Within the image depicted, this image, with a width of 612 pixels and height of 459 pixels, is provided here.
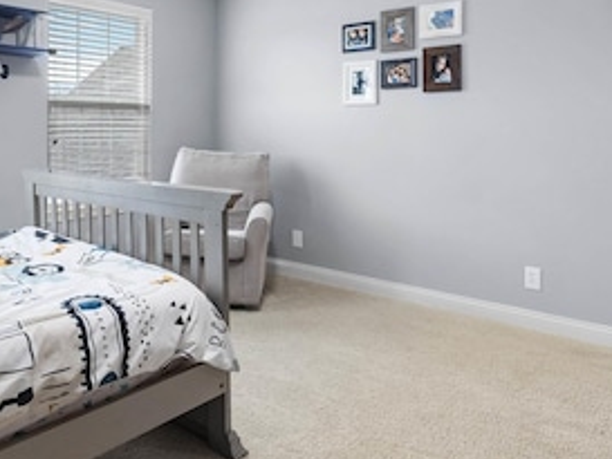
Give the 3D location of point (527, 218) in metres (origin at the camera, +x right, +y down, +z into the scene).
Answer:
(1.22, -0.09, 3.67)

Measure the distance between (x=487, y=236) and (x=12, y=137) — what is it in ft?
9.54

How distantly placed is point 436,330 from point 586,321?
0.77 metres

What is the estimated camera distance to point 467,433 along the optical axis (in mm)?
2476

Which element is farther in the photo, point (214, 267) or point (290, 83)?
point (290, 83)

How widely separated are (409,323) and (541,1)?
1955 millimetres

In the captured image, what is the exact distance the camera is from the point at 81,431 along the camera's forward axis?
5.42ft

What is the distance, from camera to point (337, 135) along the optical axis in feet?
14.0

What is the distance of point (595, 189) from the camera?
3.46 metres

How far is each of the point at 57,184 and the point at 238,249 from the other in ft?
4.21

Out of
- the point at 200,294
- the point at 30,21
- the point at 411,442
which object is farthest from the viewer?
the point at 30,21

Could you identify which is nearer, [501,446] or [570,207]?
[501,446]

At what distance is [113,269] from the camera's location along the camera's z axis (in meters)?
2.03

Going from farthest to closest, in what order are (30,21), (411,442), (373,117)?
(373,117), (30,21), (411,442)

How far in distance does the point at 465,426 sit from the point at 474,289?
147cm

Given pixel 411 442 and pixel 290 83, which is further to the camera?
pixel 290 83

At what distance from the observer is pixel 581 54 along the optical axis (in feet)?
11.1

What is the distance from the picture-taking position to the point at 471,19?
3659mm

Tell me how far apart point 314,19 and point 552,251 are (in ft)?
7.04

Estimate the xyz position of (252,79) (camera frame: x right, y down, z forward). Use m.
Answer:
(-0.44, -1.19, 4.60)

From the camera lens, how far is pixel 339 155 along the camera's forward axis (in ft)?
14.0

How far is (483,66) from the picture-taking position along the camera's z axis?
3672 mm

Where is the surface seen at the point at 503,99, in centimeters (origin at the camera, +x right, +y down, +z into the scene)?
(111, -78, 365)
